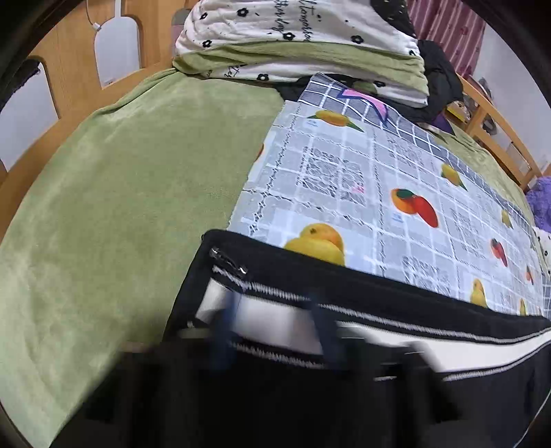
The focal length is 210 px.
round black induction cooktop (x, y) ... Not in this picture.
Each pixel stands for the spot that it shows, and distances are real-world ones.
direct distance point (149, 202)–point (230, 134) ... 139 mm.
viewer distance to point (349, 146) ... 254 mm.
